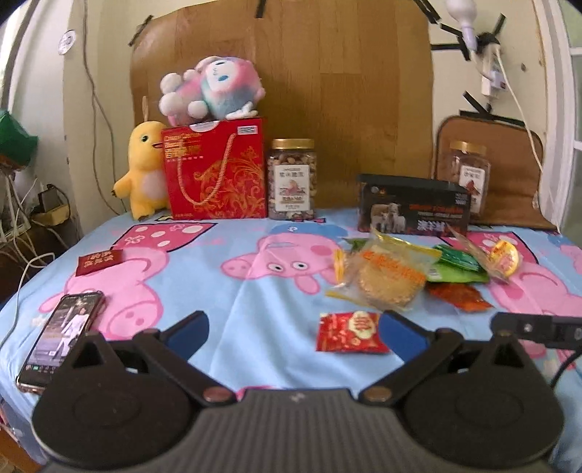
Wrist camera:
Which one is deeper in the image, point (226,134) or point (162,295)?
1: point (226,134) 2: point (162,295)
1: point (226,134)

Which one is deeper in the image, point (343,238) or point (404,295)?
1: point (343,238) 2: point (404,295)
1: point (343,238)

Which one is deeper in the image, point (321,91) or point (415,259)?
1: point (321,91) 2: point (415,259)
1: point (321,91)

Compute the depth of point (283,320) in camera coordinates.
1: 462 mm 2: 259 mm
2: 259 mm

How far does point (283,320) sit from point (162,295)?
1: 152 mm 2: 305 mm
1: 152 mm

